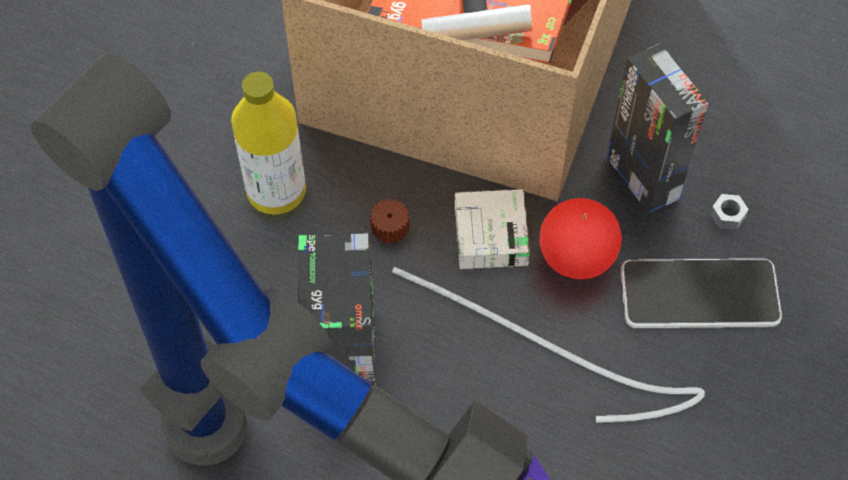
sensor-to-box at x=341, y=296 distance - 1.3 m
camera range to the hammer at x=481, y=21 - 1.4 m
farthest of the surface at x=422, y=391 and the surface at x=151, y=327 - The surface at x=422, y=391
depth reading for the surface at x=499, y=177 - 1.5 m
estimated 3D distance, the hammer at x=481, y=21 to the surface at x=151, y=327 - 0.5 m
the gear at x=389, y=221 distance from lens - 1.4 m
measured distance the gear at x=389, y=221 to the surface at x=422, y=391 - 0.2 m
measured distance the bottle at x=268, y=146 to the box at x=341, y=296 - 0.2 m
